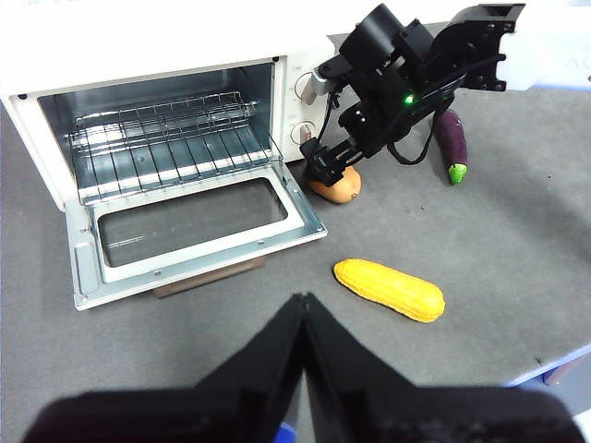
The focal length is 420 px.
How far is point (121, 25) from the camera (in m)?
0.478
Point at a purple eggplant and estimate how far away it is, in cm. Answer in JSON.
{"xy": [448, 128], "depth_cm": 69.3}
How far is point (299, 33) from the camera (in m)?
0.493
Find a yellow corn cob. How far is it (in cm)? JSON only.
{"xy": [411, 295], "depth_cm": 48.1}
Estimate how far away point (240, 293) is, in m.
0.511
